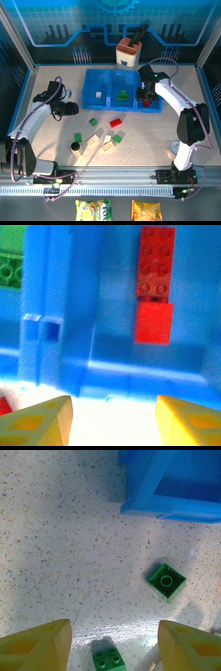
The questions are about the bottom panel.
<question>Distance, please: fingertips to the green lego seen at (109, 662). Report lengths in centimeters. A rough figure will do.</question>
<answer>13</answer>
